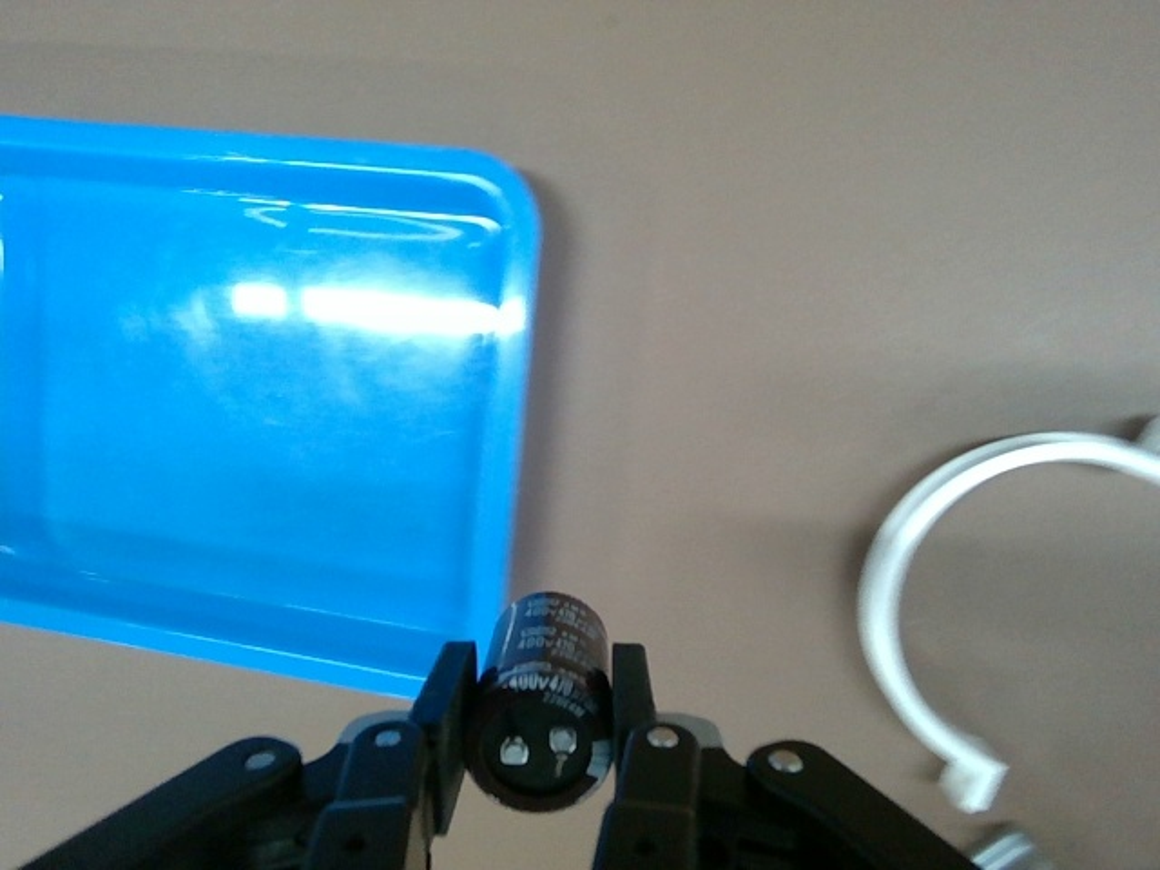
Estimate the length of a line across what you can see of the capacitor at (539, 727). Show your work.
Physical size ≈ 5.0 cm
Endpoints: (539, 593), (539, 811)
Size in the image = 811 - 593 = 218 px
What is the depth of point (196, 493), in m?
0.38
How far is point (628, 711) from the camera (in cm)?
13.0
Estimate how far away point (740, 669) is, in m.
0.35
